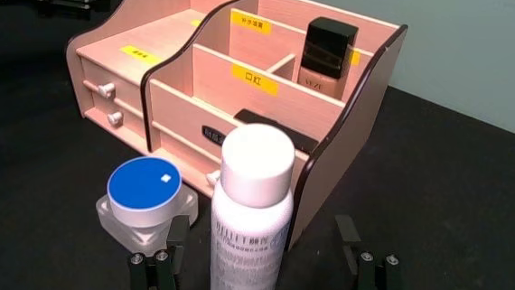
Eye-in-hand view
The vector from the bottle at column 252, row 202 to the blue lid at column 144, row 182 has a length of 123 mm.
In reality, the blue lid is 53 mm wide.
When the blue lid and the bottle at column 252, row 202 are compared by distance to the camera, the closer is the bottle.
